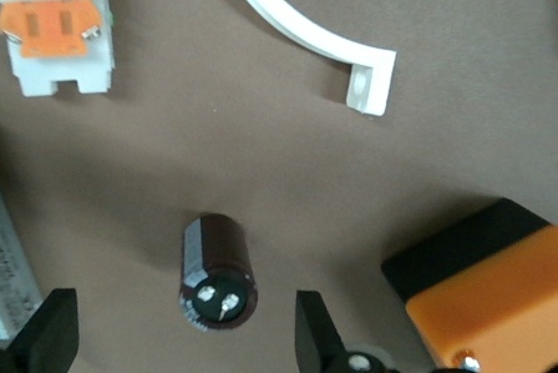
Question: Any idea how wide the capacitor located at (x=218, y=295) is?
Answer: Approx. 2.6 cm

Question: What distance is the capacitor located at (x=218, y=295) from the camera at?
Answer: Approx. 17.4 cm

